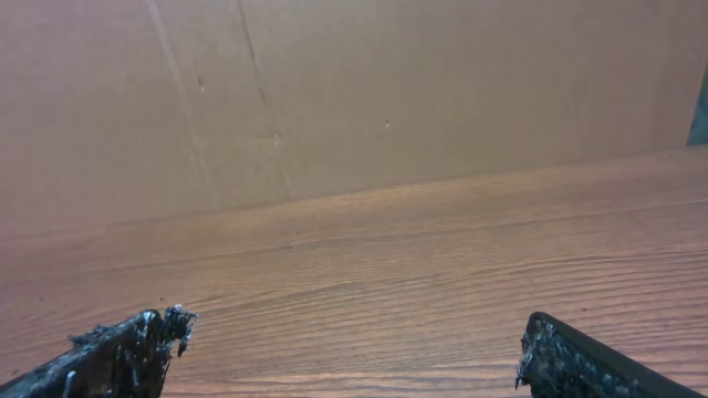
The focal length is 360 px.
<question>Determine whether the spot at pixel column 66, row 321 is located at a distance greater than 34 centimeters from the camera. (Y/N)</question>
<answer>Y</answer>
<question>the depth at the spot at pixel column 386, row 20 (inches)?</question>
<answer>20.9 inches or so.</answer>
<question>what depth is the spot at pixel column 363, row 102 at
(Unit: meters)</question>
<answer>It's roughly 0.584 meters from the lens.</answer>
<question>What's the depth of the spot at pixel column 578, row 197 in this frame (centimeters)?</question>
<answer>I'd estimate 49.3 centimeters.</answer>
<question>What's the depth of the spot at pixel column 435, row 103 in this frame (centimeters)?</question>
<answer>Its depth is about 57.6 centimeters.</answer>
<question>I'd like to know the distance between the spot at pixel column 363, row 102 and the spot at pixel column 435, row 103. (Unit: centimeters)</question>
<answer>Estimated: 11.6 centimeters.</answer>
